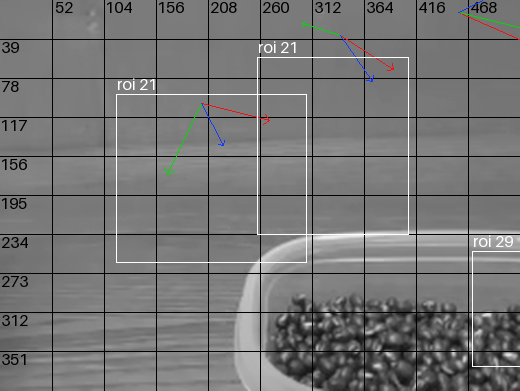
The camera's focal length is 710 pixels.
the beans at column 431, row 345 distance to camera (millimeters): 317
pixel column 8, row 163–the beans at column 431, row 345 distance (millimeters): 442
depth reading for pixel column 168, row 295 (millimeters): 439
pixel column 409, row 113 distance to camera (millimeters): 624
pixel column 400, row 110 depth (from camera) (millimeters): 623
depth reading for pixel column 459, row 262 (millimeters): 350
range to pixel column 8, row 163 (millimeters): 627
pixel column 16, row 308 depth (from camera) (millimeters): 431
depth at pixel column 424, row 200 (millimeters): 533
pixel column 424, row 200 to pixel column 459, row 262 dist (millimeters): 186
